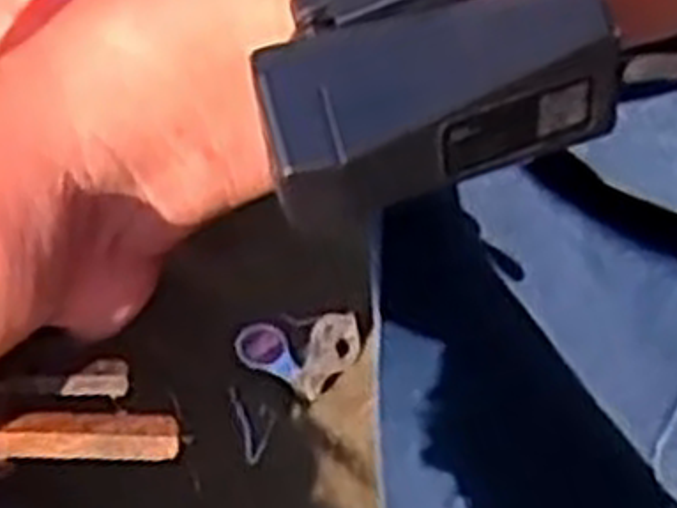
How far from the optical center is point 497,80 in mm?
260

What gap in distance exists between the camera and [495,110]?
262 mm

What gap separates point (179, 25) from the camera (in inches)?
10.99

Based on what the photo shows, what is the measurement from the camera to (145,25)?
0.279 meters

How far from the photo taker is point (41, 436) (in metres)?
0.300

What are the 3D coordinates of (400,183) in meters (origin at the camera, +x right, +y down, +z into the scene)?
(0.011, -0.014, 0.264)

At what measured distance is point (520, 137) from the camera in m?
0.269

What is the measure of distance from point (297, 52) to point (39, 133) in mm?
56

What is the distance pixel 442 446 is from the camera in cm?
53.9

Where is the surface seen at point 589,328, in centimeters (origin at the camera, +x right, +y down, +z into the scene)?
(7.2, 2.1, 41.6)

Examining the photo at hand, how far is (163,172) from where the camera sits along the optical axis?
286mm

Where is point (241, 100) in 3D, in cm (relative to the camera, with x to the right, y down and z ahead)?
(-2.1, -3.3, 28.7)

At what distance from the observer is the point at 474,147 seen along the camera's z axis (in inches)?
10.45
